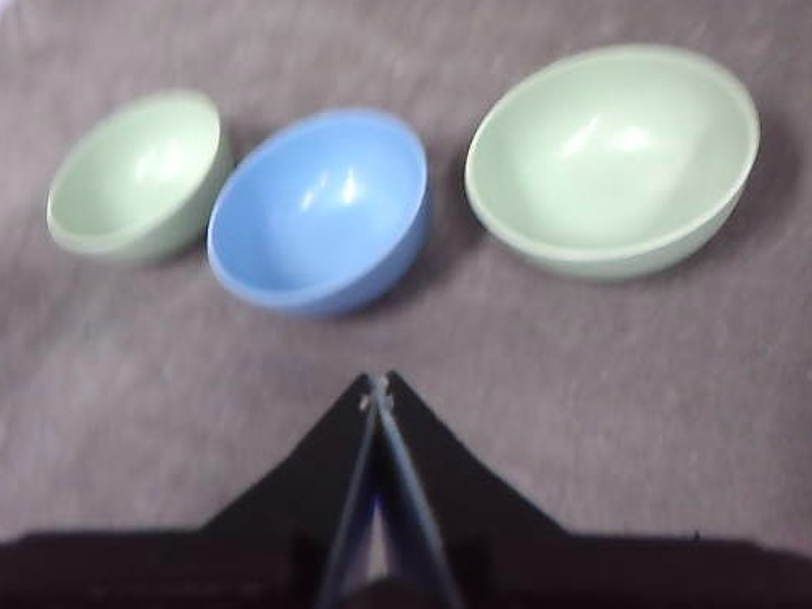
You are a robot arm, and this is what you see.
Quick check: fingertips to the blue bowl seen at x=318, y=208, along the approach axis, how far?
13.5 in from the fingertips.
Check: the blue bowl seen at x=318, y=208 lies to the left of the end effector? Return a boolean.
true
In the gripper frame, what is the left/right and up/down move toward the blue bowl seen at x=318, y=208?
Go 1.5 in to the left and 2.8 in down.
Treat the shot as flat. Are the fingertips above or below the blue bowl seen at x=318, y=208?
The fingertips appear below the blue bowl seen at x=318, y=208 in the shot.
